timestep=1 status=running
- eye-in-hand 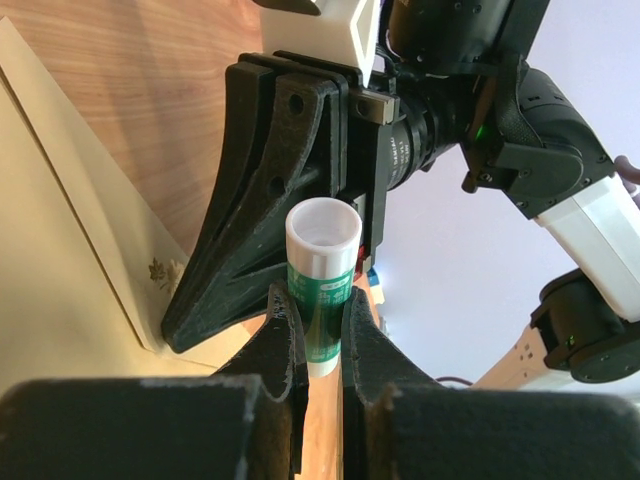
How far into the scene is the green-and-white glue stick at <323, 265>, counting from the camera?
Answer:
approx. 110 millimetres
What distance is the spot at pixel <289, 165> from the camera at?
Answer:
approx. 169 millimetres
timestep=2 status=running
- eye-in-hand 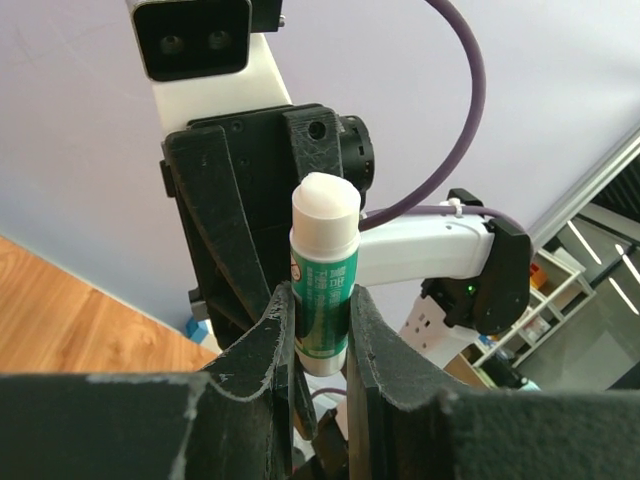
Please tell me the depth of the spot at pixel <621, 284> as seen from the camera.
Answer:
approx. 4363 millimetres
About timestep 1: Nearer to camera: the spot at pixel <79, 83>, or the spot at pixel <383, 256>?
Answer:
the spot at pixel <79, 83>
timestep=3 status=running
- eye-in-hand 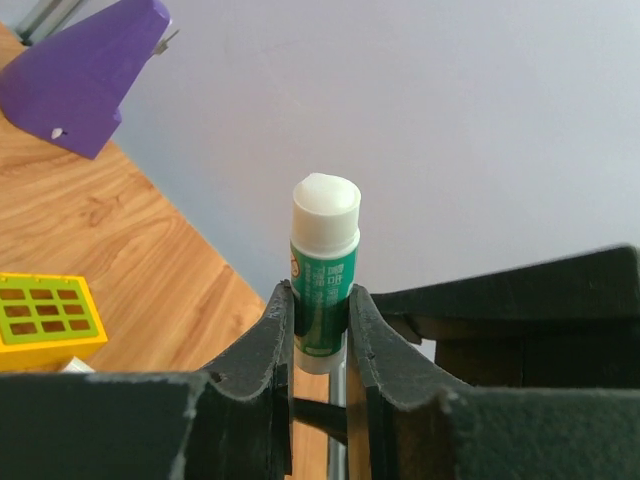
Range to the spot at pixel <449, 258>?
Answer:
approx. 769 millimetres
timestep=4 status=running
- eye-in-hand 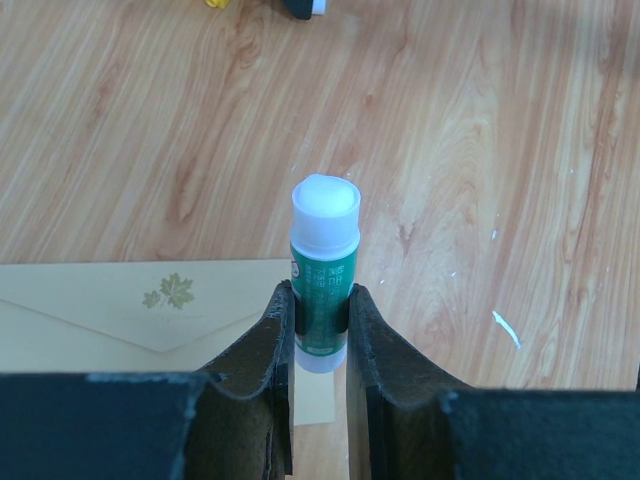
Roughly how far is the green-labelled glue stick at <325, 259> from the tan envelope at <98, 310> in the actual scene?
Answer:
approx. 222 millimetres
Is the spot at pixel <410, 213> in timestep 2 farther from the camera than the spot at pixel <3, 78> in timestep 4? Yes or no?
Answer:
yes
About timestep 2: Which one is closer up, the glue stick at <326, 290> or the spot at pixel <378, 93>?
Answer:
the glue stick at <326, 290>
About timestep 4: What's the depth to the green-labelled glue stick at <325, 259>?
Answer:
approx. 116 millimetres
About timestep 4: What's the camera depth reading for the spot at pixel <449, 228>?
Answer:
approx. 323 millimetres
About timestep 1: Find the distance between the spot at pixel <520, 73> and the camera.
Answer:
approx. 222 millimetres
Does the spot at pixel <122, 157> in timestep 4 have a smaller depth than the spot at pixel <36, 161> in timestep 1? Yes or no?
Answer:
no
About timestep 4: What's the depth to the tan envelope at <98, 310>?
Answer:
approx. 280 millimetres
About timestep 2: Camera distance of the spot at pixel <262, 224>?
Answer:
approx. 198 millimetres
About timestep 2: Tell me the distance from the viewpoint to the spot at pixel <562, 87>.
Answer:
approx. 765 millimetres
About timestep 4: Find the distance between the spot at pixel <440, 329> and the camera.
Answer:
approx. 307 millimetres
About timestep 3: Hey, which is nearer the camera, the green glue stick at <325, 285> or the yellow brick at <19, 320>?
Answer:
the green glue stick
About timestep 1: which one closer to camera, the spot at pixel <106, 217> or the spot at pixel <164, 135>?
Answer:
the spot at pixel <106, 217>
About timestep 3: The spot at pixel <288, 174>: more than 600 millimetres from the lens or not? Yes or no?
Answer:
yes
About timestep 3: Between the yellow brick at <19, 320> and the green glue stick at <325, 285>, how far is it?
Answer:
approx. 282 millimetres
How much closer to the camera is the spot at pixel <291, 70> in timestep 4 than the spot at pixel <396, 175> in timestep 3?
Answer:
386 millimetres
